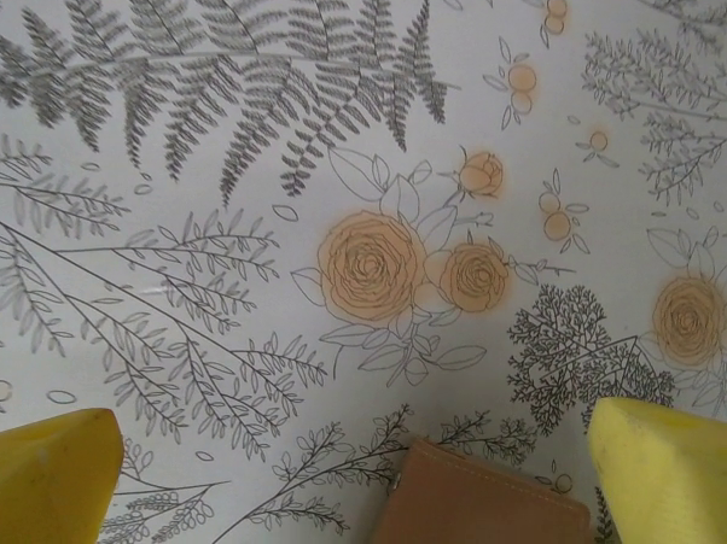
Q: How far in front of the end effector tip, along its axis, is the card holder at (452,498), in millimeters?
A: Around 36 millimetres
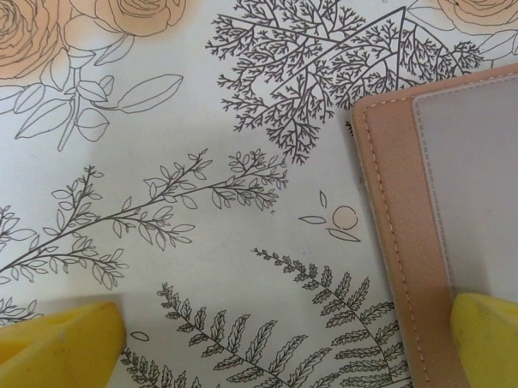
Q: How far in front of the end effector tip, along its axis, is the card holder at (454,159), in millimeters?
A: Around 23 millimetres
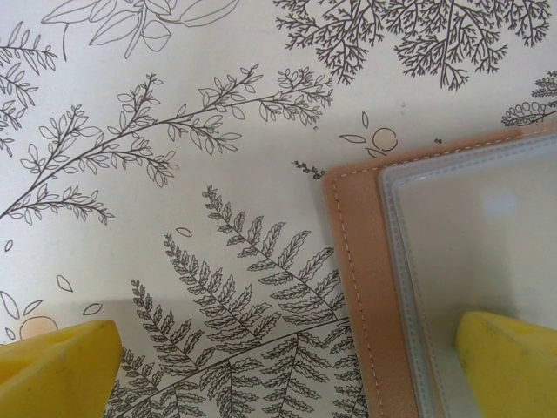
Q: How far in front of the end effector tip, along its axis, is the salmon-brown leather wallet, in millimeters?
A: Around 23 millimetres
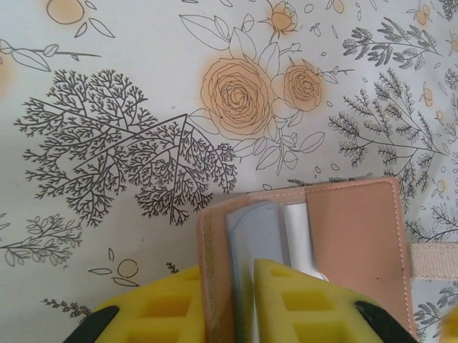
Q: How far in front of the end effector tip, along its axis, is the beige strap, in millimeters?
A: Around 33 millimetres
